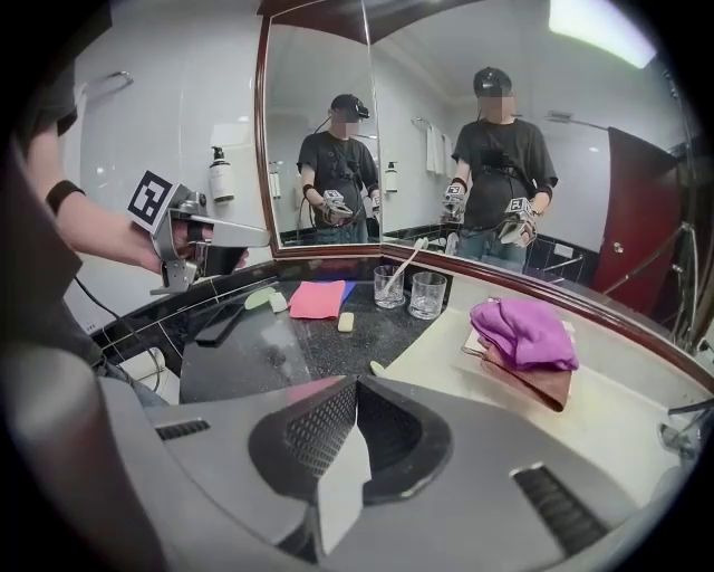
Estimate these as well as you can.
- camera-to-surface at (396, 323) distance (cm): 37.7
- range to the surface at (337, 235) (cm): 108.2
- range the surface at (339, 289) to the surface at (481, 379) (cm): 39.9
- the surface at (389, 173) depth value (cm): 75.4
